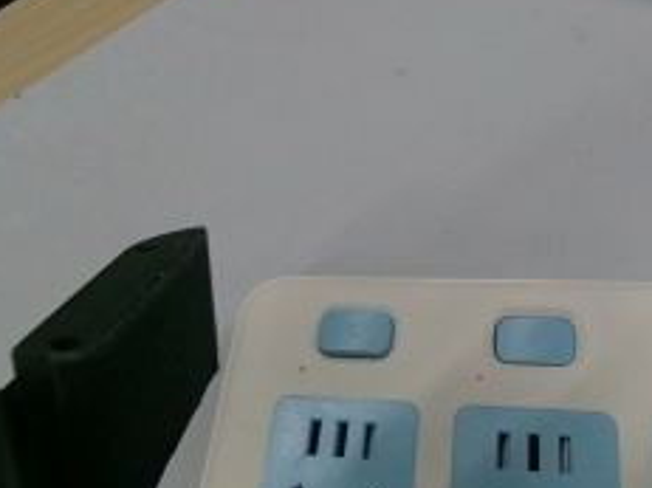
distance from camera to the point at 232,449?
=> 5.6 inches
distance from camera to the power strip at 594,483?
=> 4.6 inches
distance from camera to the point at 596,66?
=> 7.9 inches
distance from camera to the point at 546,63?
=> 8.2 inches
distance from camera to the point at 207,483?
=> 5.6 inches
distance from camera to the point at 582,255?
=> 6.7 inches
